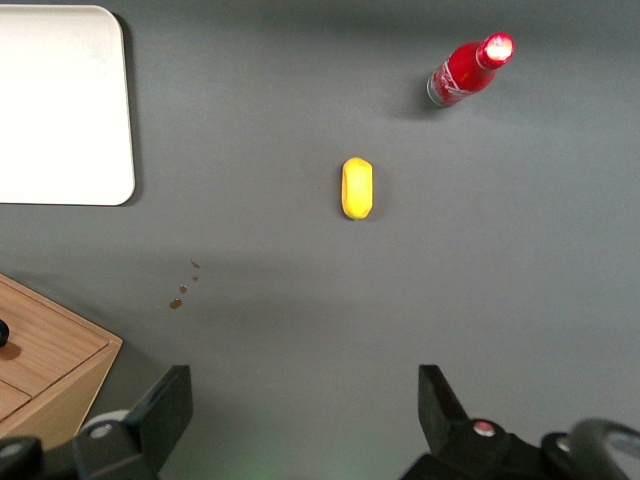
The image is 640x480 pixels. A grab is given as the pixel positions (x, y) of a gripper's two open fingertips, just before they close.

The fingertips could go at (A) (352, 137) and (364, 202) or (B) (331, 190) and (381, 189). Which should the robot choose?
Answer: B

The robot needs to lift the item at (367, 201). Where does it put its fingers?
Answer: [[335, 188], [377, 188]]

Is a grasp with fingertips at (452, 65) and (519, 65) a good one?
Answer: Yes

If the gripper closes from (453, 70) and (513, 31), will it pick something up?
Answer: Yes

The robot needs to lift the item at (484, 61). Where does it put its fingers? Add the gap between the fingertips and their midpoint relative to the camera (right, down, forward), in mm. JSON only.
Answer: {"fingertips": [[466, 39], [493, 86]], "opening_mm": 52, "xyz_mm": [151, -173, 373]}

